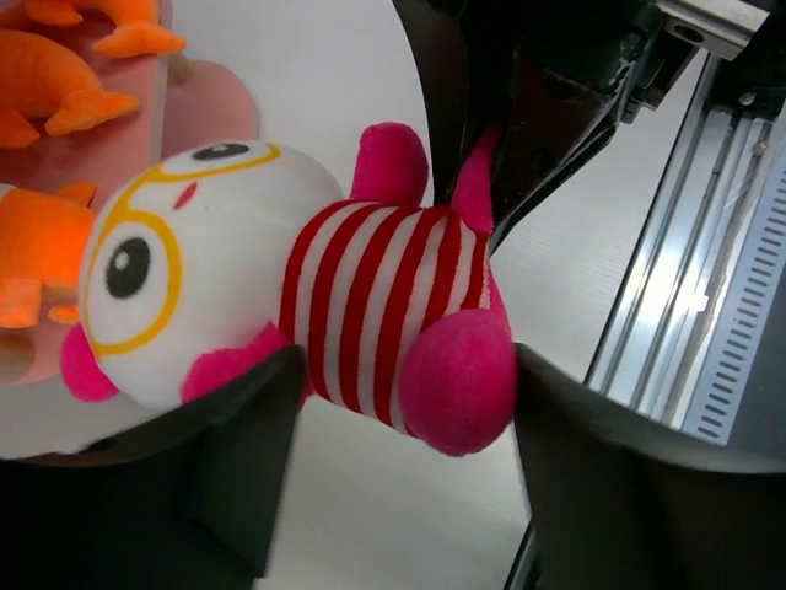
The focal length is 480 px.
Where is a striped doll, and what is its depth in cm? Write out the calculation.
Position in the image: (233, 255)
Opposite edges: (83, 263), (498, 295)
Span in the image = √((498 − 83)² + (295 − 263)²) = 416 px
Actual span ≈ 13.6 cm
Depth = focal length × actual span / span in the image = 480 × 13.6 / 416 = 15.7 cm
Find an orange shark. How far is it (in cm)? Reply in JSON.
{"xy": [44, 228], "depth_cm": 29.5}
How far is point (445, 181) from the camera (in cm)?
15.8
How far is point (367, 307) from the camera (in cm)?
13.7
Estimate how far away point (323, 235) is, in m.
0.151
